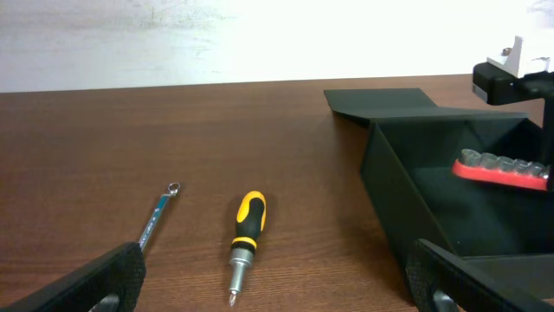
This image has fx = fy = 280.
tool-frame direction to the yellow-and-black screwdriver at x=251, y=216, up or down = down
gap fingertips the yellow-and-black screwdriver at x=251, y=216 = 20 cm
